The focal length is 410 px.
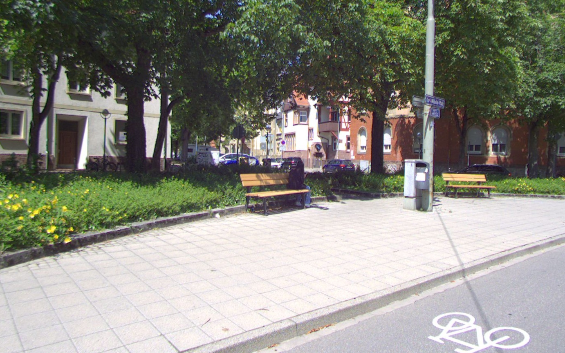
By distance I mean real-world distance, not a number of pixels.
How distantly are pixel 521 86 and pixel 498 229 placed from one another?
1413 cm

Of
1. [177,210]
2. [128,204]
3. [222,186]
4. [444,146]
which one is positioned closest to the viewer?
[128,204]

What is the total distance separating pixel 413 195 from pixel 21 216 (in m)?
9.18

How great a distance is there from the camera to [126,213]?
6.55 metres

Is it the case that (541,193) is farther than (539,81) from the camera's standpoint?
No

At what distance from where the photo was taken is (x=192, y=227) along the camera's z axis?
22.7 feet

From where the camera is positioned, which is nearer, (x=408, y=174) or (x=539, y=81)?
(x=408, y=174)

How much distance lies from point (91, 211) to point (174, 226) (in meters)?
1.35

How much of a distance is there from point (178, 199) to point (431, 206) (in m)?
6.78

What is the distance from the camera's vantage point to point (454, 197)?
14379mm

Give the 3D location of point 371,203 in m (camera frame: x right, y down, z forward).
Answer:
(2.52, 0.73, 11.62)

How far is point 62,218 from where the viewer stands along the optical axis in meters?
5.25

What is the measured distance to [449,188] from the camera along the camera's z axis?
15.1m

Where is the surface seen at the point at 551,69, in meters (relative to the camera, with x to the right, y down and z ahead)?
(12.59, -4.85, 19.19)

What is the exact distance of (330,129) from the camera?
54.6 m

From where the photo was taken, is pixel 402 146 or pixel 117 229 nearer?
pixel 117 229

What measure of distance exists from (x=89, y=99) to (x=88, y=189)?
21.7m

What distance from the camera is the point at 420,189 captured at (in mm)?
11183

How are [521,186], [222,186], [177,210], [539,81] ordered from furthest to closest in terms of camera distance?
[539,81], [521,186], [222,186], [177,210]

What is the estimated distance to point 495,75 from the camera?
616 inches

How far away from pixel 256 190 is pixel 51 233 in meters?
5.45

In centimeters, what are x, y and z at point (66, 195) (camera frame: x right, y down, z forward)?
(-343, 29, 634)

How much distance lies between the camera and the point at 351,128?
44941 mm
